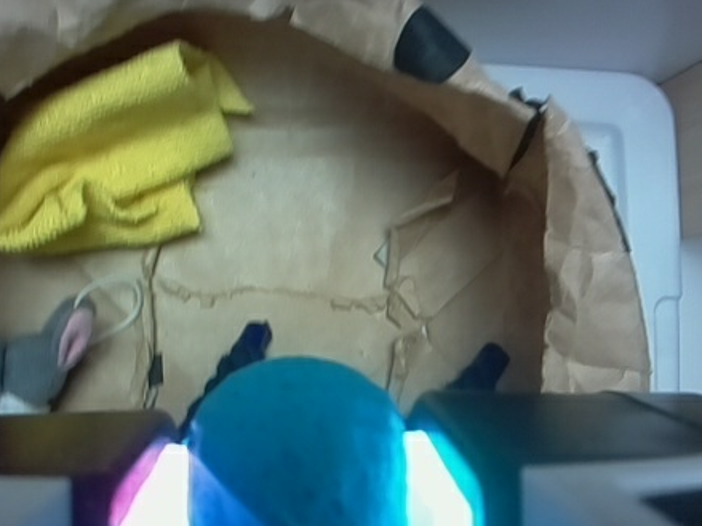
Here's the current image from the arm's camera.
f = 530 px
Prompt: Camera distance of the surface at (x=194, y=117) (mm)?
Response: 199 mm.

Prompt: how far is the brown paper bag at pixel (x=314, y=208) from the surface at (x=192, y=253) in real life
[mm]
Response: 58 mm.

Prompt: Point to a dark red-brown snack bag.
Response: No dark red-brown snack bag in this image.

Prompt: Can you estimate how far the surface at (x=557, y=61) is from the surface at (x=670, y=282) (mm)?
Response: 115 mm.

